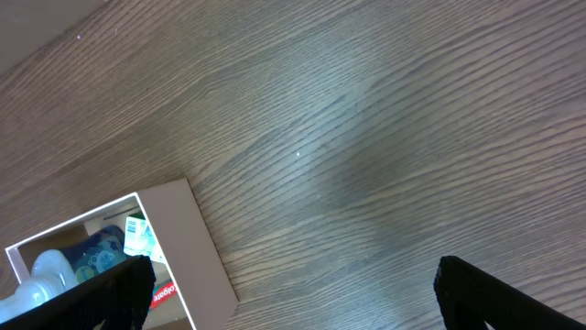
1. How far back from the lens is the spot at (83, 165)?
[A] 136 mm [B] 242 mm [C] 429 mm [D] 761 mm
C
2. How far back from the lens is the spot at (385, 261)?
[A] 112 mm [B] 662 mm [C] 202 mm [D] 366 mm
D
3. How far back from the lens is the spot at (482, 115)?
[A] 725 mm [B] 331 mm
B
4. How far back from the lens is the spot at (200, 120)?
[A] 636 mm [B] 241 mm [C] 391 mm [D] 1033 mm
C
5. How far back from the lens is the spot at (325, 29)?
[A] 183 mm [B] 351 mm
B
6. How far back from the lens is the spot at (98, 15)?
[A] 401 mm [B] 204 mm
A
